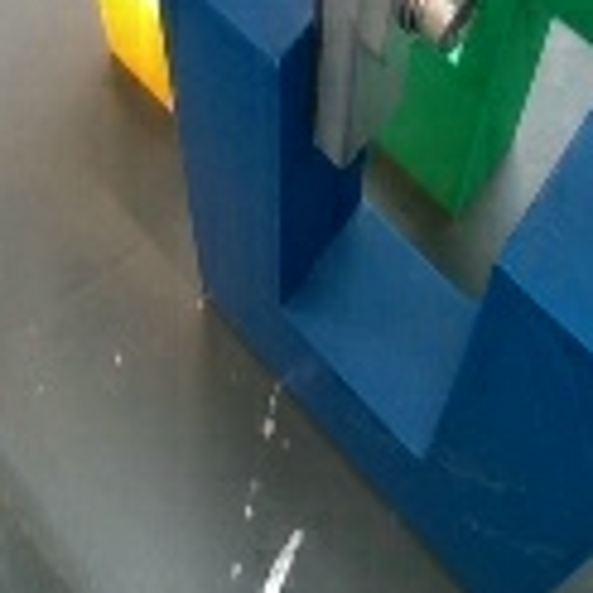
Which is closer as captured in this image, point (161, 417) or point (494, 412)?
point (494, 412)

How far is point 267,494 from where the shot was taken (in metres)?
0.198

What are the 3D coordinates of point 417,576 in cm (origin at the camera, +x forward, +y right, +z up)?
(19.2, 2.9, -5.1)

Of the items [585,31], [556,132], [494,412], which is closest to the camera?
[494,412]

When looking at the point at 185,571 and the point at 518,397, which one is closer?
the point at 518,397

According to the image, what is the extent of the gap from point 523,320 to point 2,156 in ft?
0.588

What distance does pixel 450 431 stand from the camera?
0.148 meters

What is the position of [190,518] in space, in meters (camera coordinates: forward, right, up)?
(0.196, -0.027, -0.042)

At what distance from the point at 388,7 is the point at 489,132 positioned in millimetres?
101

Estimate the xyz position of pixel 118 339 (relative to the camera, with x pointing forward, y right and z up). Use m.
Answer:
(0.212, -0.051, -0.009)

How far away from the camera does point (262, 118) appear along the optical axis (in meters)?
0.132

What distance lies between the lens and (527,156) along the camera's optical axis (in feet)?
0.770

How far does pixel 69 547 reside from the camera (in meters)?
0.193

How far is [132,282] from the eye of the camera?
218 mm

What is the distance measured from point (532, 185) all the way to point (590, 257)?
129 millimetres

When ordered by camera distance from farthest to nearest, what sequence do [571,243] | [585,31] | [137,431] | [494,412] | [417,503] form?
[137,431], [417,503], [585,31], [494,412], [571,243]

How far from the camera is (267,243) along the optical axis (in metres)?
0.163

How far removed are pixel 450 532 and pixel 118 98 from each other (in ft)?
0.473

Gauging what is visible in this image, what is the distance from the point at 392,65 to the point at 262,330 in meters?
0.079

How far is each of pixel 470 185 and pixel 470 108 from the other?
0.090ft

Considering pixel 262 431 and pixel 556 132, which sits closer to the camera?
pixel 262 431

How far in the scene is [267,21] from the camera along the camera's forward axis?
12.1cm

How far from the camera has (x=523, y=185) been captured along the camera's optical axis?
0.231 metres
